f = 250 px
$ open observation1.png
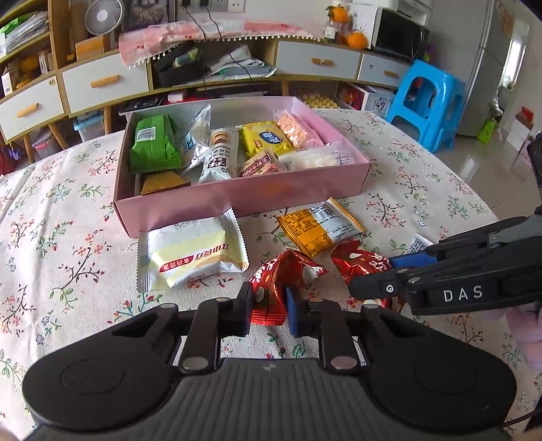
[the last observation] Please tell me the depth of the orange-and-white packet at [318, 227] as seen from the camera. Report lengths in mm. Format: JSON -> {"estimate_mm": 219}
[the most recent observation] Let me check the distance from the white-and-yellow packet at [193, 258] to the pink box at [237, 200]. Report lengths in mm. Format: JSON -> {"estimate_mm": 65}
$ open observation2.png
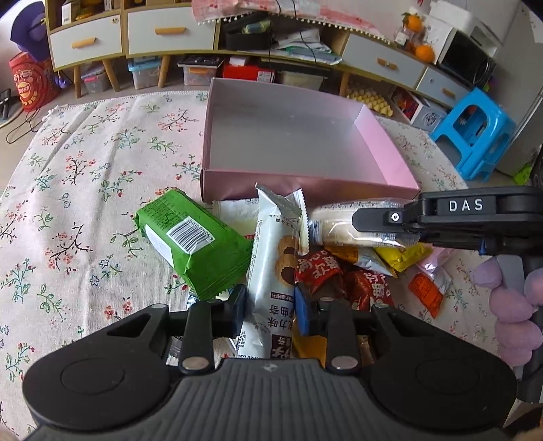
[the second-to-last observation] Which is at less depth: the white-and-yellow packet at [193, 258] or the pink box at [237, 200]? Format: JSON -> {"estimate": "white-and-yellow packet"}
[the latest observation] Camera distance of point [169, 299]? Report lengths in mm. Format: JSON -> {"estimate_mm": 186}
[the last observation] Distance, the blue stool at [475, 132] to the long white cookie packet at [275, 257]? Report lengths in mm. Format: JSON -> {"estimate_mm": 1766}
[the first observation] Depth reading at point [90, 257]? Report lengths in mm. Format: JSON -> {"estimate_mm": 184}
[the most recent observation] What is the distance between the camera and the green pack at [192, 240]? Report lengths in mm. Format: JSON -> {"estimate_mm": 161}
